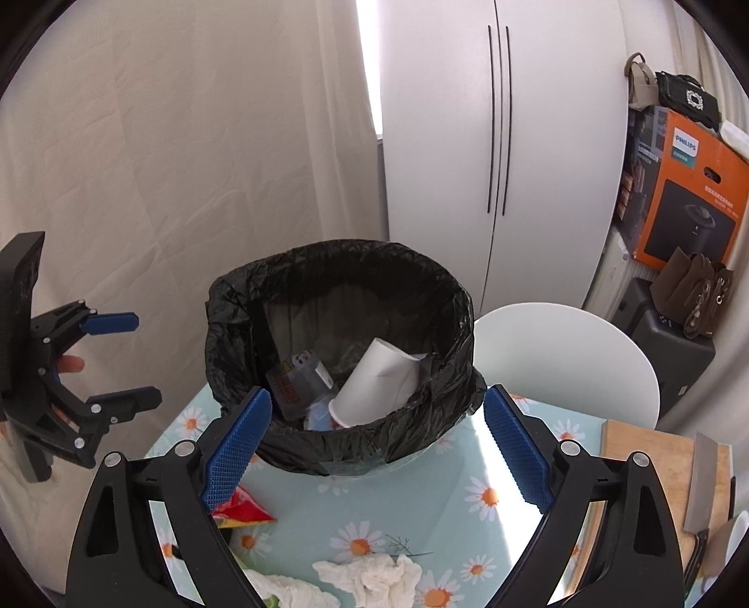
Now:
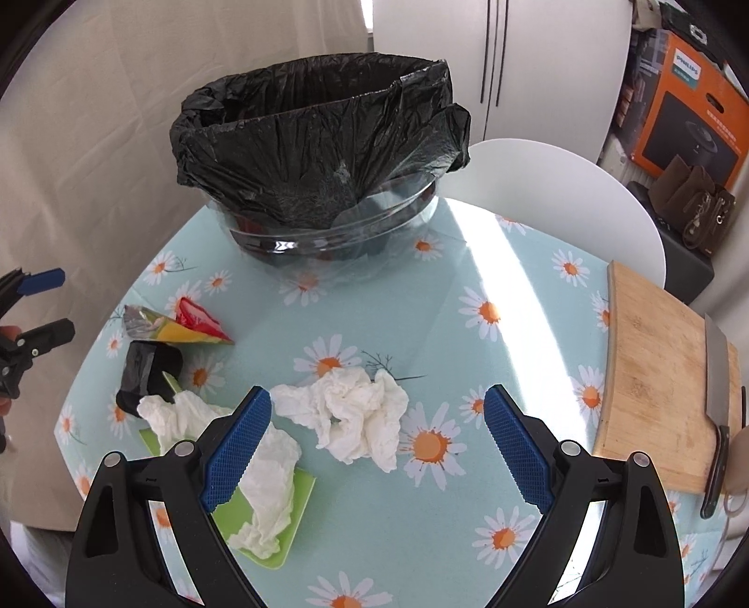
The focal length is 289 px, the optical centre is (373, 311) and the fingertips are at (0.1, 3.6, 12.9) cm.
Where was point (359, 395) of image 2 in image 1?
[386, 575]
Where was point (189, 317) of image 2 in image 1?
[235, 499]
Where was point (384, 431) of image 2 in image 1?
[403, 597]
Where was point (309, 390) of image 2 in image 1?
[347, 568]
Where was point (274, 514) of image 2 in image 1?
out of view
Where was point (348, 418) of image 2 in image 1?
[378, 591]
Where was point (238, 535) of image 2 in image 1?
out of view
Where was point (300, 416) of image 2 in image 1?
[340, 584]
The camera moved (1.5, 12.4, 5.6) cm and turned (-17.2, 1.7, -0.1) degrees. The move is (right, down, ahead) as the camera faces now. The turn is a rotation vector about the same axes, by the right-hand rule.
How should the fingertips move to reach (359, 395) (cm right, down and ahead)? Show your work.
Match in image 1: (386, 575)
Lens distortion: too large to triangulate
Depth ≈ 19.6 cm
Right of the camera ≈ -1.0 cm
Down from the camera ≈ 5.9 cm
Offset = (right, down, depth) − fingertips = (-1.0, 5.9, 19.6) − (0.1, 3.6, 12.9) = (-1.1, 2.3, 6.7) cm
If I closed now, would that point be between the fingertips? no
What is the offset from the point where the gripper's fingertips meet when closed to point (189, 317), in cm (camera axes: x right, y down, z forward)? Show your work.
Match in image 1: (235, 499)
Lens distortion: too large to triangulate
Depth ≈ 26.3 cm
Right of the camera ≈ -19.7 cm
Down from the camera ≈ 0.6 cm
Offset = (right, down, depth) − fingertips = (-19.7, 0.6, 26.3) − (0.1, 3.6, 12.9) = (-19.8, -3.0, 13.4) cm
If I closed now, would that point be between the fingertips? no
